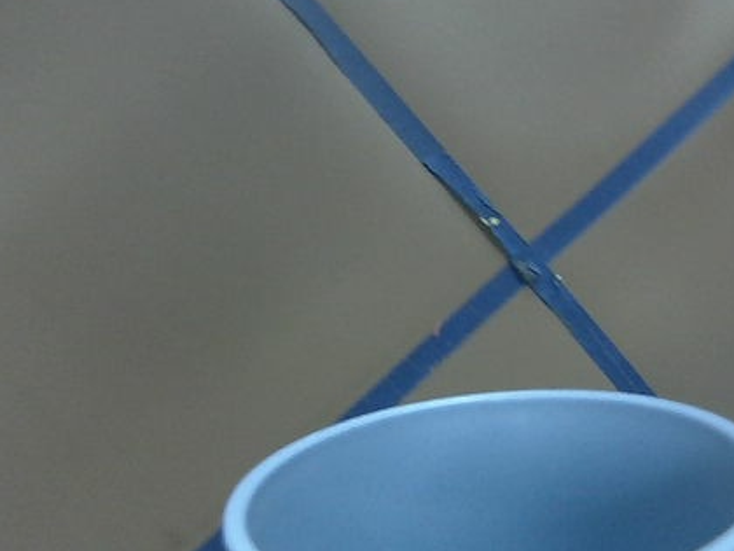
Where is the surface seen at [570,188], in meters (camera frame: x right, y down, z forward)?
(0.074, -0.032, 0.292)

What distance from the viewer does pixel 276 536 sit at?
0.454 feet

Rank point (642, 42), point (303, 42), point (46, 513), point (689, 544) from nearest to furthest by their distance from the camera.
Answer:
point (689, 544), point (46, 513), point (303, 42), point (642, 42)

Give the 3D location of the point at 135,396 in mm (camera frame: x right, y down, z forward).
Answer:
(-73, 38, 261)

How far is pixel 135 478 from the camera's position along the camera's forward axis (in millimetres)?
258

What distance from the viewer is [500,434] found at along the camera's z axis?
6.11 inches

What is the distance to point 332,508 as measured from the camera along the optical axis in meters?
0.15

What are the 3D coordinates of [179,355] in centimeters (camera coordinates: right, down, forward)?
(-6.0, 2.6, 26.5)

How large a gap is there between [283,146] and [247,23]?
43 mm

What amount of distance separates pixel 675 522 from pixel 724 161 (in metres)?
0.20

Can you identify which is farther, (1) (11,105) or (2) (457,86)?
(2) (457,86)

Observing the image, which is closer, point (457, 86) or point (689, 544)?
point (689, 544)

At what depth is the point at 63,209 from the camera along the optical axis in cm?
26.4

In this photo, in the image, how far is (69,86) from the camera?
0.27 metres

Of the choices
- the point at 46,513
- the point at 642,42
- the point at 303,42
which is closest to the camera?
the point at 46,513

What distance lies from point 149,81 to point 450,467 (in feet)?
0.58

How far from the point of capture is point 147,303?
10.43 inches

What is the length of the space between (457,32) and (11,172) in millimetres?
155

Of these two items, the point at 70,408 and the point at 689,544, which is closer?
the point at 689,544

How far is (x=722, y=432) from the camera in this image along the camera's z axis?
0.564ft

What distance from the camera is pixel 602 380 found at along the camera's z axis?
286mm

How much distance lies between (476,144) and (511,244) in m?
0.04

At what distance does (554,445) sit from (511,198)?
0.487 ft
